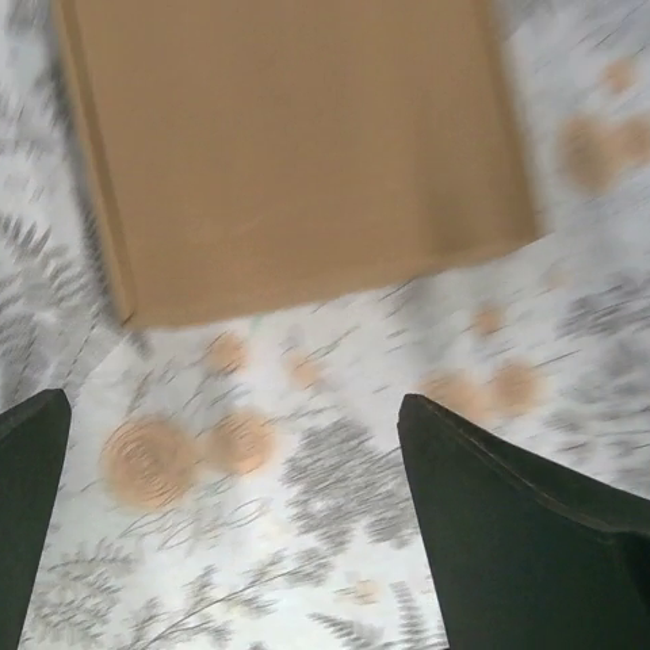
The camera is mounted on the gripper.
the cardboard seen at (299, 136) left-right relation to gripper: right
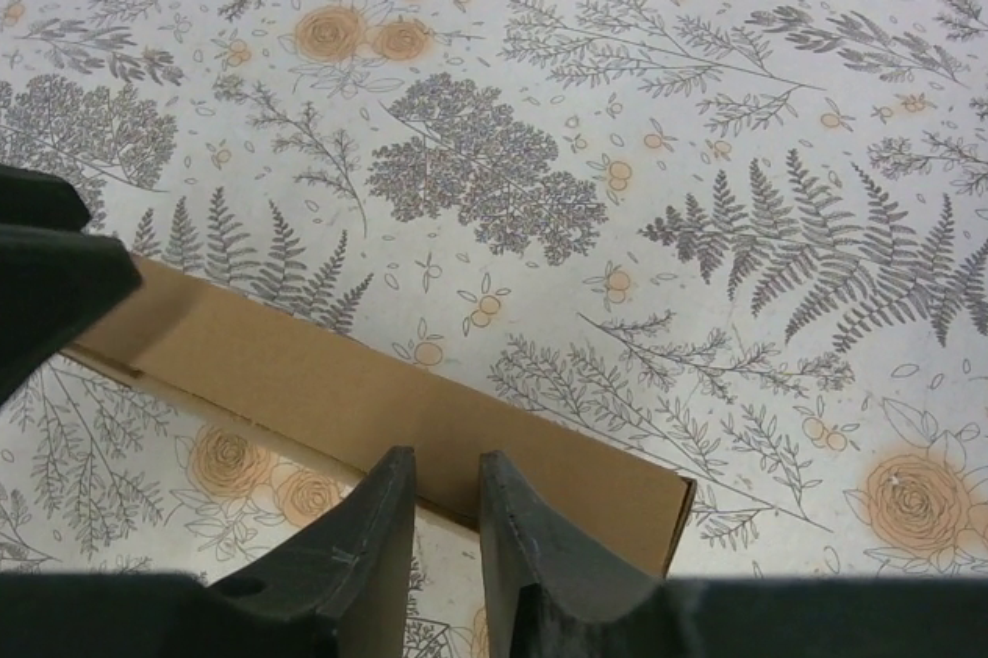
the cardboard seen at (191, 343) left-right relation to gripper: left
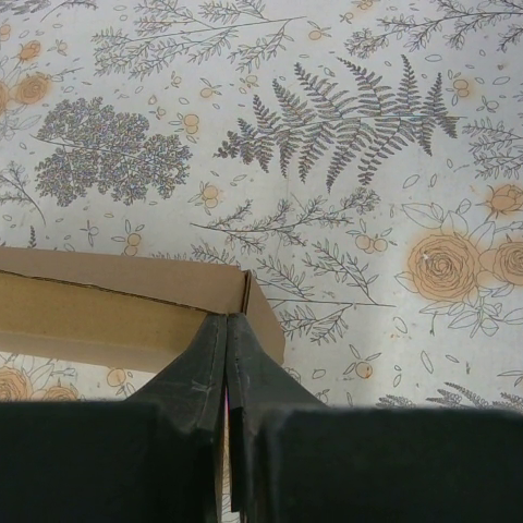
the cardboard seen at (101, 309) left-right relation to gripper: left
